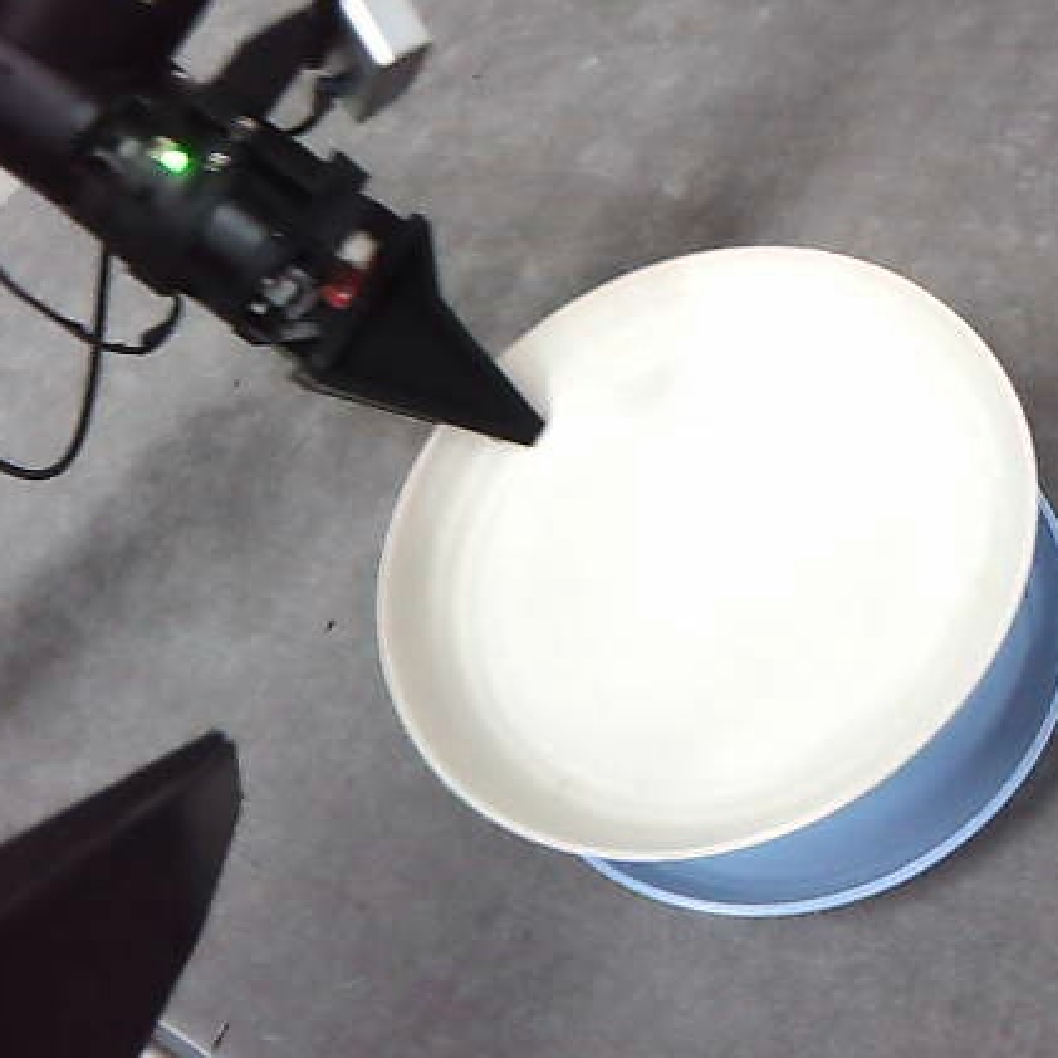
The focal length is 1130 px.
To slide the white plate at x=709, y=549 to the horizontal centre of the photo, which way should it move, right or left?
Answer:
Left.
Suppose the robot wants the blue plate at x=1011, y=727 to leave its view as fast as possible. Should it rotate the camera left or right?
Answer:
Left.
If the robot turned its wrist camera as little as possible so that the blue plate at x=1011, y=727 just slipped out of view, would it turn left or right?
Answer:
Left.
